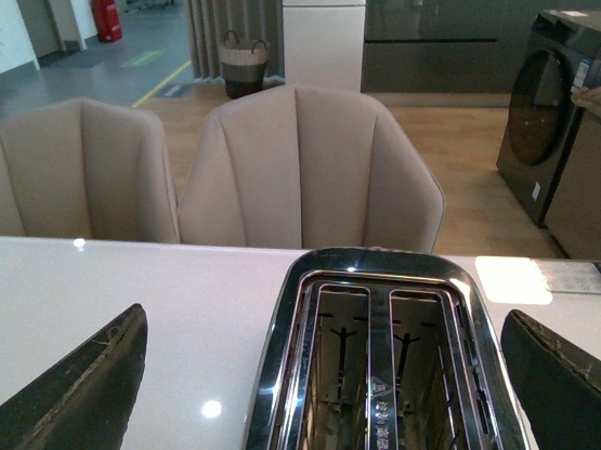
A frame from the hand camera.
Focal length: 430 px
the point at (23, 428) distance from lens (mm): 62
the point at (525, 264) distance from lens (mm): 665
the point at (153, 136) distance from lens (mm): 783
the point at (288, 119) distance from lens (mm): 851
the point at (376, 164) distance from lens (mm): 856
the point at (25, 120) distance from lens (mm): 816
